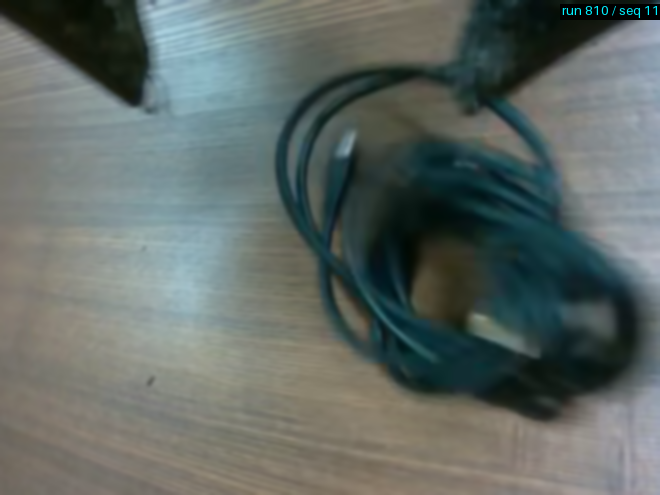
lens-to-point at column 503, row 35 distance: 7.5 centimetres
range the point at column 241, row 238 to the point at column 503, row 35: 20.5 centimetres
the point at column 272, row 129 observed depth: 26.7 centimetres
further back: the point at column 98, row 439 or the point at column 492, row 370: The point at column 98, row 439
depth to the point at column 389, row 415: 21.0 centimetres
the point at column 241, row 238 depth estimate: 26.1 centimetres
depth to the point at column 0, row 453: 30.7 centimetres
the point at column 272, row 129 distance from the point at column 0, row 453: 30.5 centimetres
